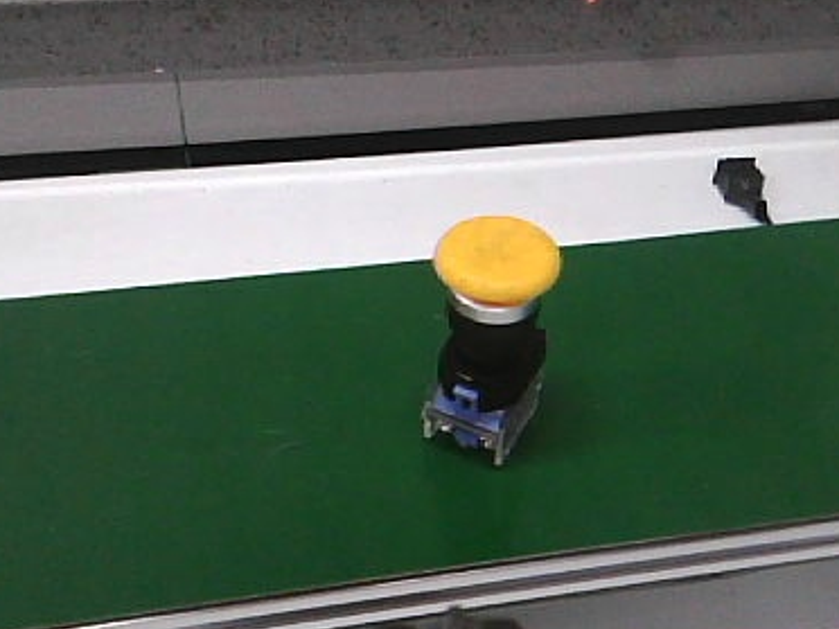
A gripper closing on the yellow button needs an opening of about 3.6 cm.
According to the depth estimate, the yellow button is 31.1 cm from the camera.
